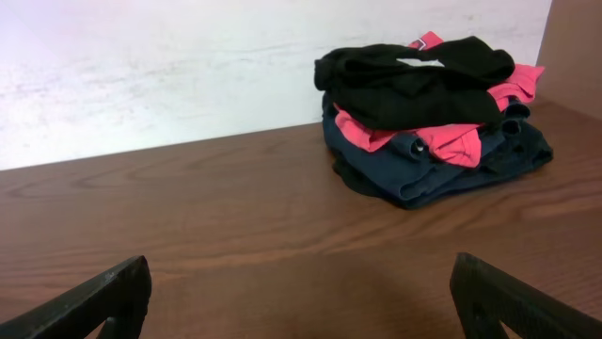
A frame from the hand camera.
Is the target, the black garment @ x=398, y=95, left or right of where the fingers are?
right
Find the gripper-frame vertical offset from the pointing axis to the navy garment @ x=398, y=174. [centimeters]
down 7.9
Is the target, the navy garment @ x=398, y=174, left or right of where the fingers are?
right
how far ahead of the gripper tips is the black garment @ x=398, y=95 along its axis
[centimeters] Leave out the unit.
27.2
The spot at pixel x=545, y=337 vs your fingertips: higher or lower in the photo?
lower
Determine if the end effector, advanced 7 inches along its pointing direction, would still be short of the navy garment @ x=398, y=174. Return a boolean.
true
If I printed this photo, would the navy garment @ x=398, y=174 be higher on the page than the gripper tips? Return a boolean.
true
